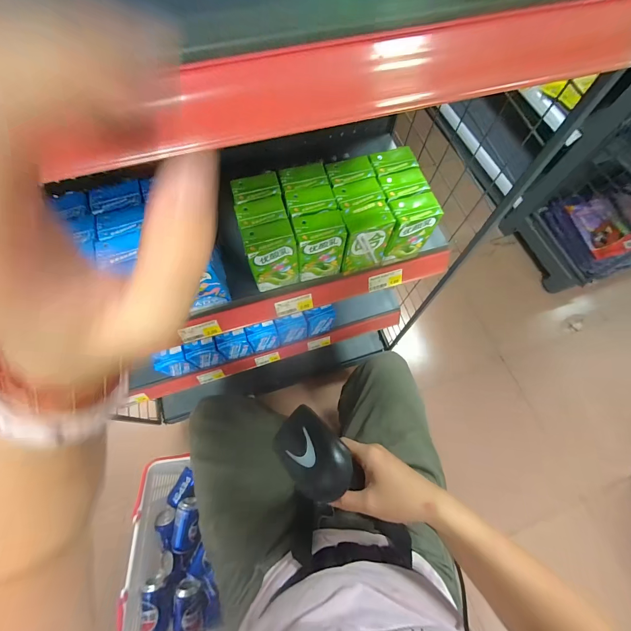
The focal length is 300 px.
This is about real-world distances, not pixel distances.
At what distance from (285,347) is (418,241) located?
16.62 inches

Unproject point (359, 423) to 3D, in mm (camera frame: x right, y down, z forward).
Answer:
(88, 216, 598)

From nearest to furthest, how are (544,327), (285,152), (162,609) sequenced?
1. (285,152)
2. (162,609)
3. (544,327)

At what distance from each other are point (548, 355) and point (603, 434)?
0.33m

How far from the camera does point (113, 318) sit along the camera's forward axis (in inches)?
3.54

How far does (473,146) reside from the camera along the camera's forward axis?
0.41 metres

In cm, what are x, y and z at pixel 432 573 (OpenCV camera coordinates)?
(15.8, 34.8, 40.4)

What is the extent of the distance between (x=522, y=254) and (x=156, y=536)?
5.509ft

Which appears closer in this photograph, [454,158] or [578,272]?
[454,158]

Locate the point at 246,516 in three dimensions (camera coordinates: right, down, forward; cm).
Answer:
(-11.2, 32.5, 48.6)

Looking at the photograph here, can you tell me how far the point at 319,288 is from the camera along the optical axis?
0.49 metres

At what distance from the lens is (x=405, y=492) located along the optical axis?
0.31m

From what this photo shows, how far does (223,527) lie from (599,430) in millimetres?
1347

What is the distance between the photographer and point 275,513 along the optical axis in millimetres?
472

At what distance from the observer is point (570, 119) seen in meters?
0.28

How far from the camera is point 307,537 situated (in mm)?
412

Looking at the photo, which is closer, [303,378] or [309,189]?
[309,189]

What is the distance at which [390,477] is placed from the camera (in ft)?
1.06

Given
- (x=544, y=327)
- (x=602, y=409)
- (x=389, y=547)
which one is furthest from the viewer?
(x=544, y=327)

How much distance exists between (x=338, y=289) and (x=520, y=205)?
1226 millimetres

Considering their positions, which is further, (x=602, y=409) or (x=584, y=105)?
(x=602, y=409)

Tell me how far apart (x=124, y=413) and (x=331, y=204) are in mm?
739

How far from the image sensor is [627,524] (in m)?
1.01
